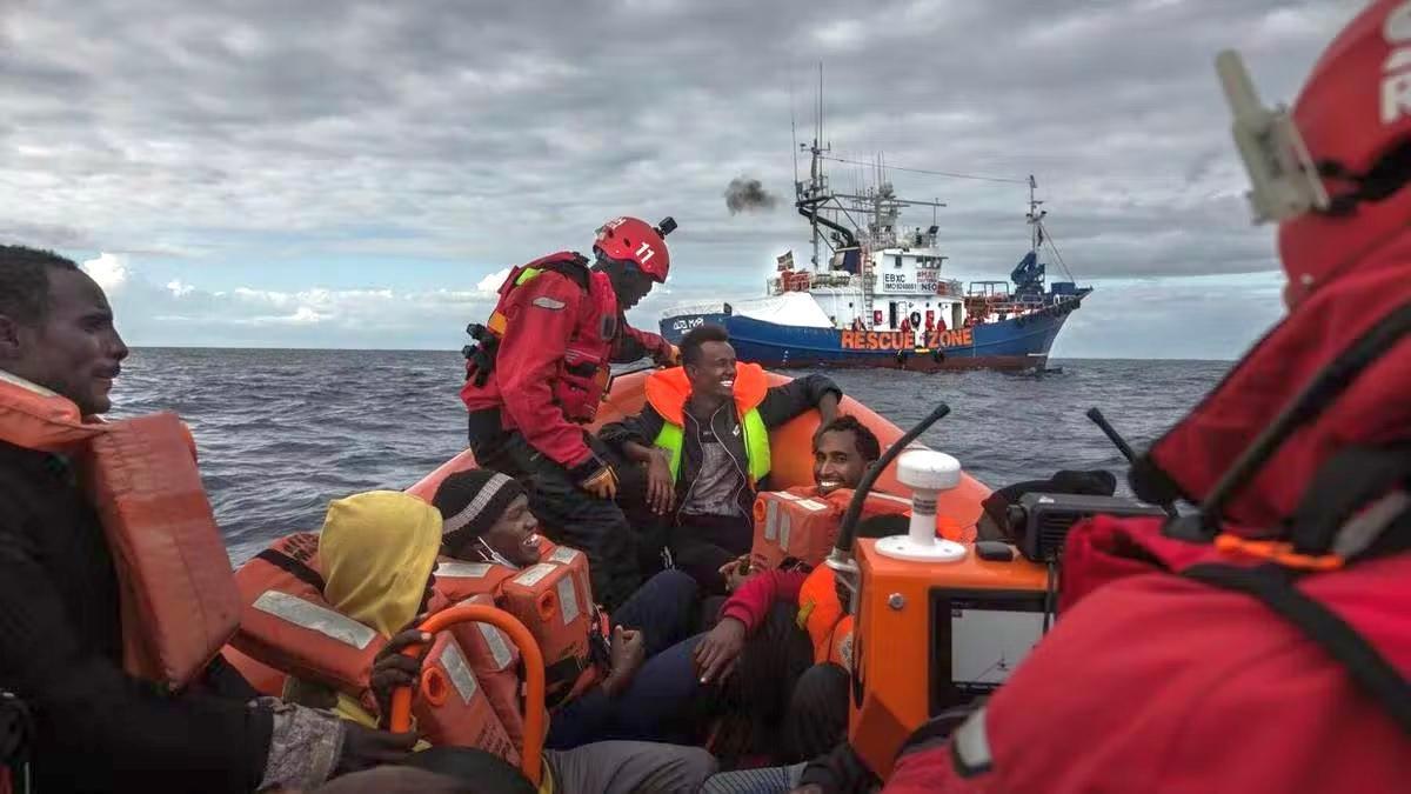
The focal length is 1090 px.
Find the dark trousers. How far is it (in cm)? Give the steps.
Position in the image: (564, 506)
Endpoints: (475, 412), (637, 585)
Span in pixels = √((637 - 475)² + (585 - 412)²) = 237 px
True span ≈ 84.5 cm
Distance from the camera = focal length × true span / span in pixels = 1090 × 84.5 / 237 = 388.6 cm
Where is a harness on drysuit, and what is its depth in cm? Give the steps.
Position in the image: (500, 321)
Endpoints: (466, 379), (576, 254)
Span in pixels = √((576 - 466)² + (379 - 254)²) = 167 px
True span ≈ 59.8 cm
Distance from the camera = focal length × true span / span in pixels = 1090 × 59.8 / 167 = 390.3 cm
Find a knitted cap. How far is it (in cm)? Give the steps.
Position in the image: (473, 501)
Endpoints: (442, 520), (513, 479)
Span in pixels = √((513 - 442)² + (520 - 479)²) = 82 px
True span ≈ 21.1 cm
Distance from the camera = focal length × true span / span in pixels = 1090 × 21.1 / 82 = 280.5 cm
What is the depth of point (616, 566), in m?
3.928
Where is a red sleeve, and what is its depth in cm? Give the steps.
Position in the image: (539, 365)
Endpoints: (535, 279), (544, 454)
Span in pixels = √((544 - 535)² + (454 - 279)²) = 175 px
True span ≈ 60.0 cm
Distance from the camera = focal length × true span / span in pixels = 1090 × 60.0 / 175 = 373.7 cm
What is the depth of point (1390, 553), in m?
1.117
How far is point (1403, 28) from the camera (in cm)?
116.1
